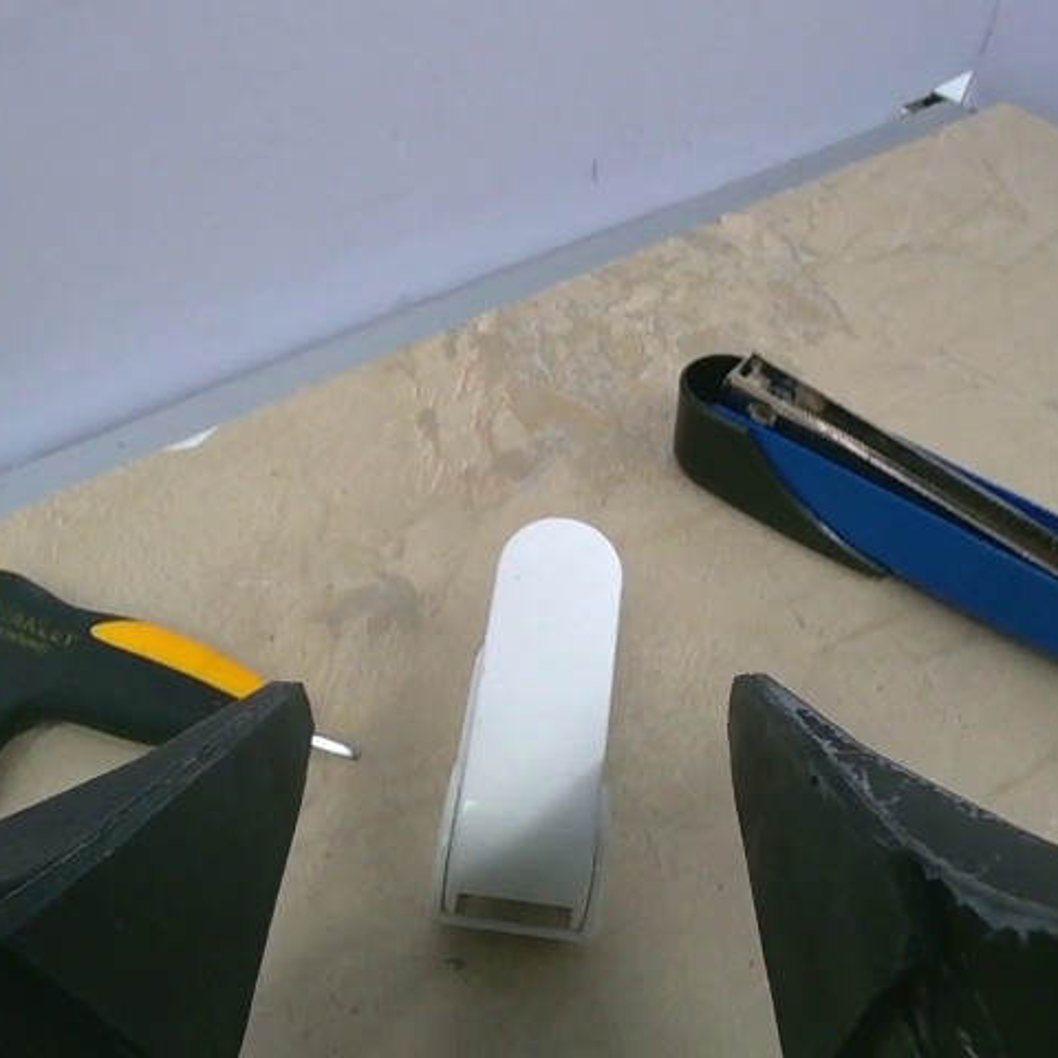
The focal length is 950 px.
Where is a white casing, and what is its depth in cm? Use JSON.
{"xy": [536, 706], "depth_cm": 15.1}
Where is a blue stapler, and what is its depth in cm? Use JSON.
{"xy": [1032, 578], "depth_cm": 20.2}
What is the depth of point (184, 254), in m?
0.24
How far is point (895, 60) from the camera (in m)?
0.41
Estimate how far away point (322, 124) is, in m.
0.24
